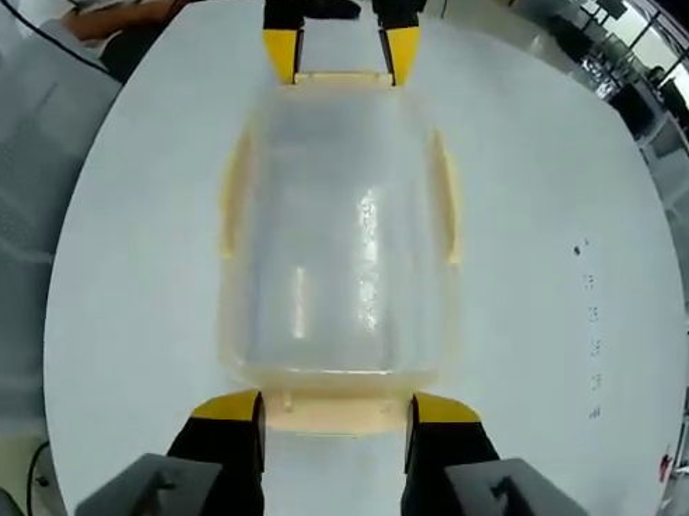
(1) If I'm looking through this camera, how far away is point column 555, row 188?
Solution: It's about 12.5 in away.
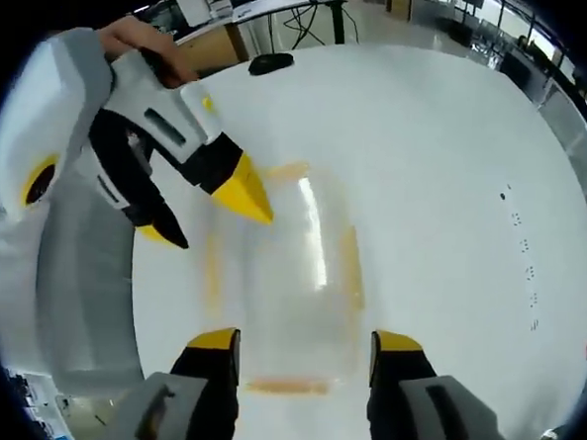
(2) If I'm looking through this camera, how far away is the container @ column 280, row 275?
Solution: It's about 8.5 in away.
